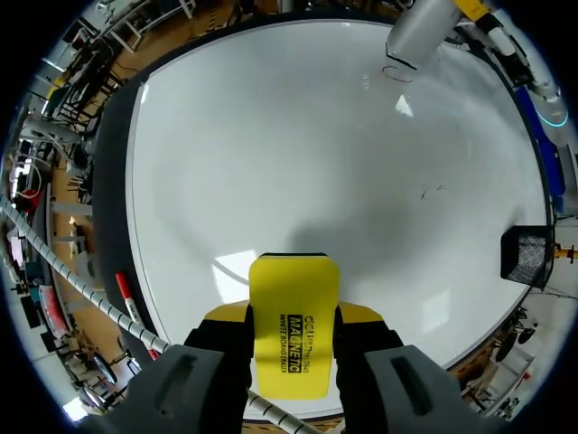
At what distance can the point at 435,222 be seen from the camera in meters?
0.160

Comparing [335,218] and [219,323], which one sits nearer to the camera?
[219,323]

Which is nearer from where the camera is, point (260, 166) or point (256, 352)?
point (256, 352)

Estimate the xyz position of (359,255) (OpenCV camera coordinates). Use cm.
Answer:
(6.0, 3.1, 16.4)

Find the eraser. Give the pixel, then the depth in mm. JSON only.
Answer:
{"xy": [294, 317], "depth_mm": 88}

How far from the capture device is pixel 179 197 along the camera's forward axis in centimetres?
17.4

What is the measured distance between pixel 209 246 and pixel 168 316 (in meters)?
0.114

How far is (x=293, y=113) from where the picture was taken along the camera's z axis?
0.171 m

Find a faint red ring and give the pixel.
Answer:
(395, 72)

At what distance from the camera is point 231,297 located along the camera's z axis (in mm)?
168

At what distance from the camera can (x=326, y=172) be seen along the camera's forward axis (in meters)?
0.167

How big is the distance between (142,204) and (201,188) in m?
0.093

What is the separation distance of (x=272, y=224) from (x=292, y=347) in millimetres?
106

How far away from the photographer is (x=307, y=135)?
0.556 ft

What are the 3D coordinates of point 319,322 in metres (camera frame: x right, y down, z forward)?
(0.013, 0.052, 0.088)

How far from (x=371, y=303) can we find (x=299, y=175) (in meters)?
0.140

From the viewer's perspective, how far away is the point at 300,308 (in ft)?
0.290

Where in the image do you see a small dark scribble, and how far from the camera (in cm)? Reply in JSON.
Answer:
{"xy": [433, 190], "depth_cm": 16.1}

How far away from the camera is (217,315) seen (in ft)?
0.257
